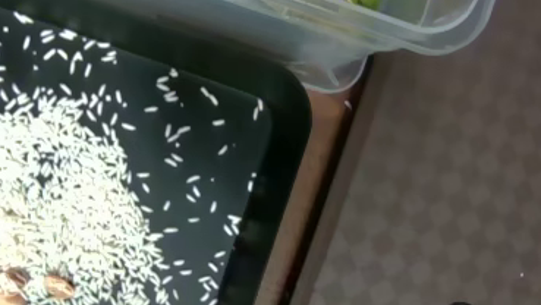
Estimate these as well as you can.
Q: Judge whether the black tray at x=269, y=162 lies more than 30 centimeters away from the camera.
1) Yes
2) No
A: 2
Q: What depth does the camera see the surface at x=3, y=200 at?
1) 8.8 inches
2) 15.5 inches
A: 1
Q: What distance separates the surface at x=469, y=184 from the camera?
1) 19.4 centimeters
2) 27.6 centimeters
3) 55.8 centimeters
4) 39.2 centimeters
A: 2
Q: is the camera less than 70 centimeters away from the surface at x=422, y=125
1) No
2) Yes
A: 2
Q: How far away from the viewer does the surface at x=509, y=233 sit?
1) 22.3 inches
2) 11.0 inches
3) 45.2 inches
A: 2
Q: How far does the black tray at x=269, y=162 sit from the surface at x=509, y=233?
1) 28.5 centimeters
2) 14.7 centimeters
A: 2
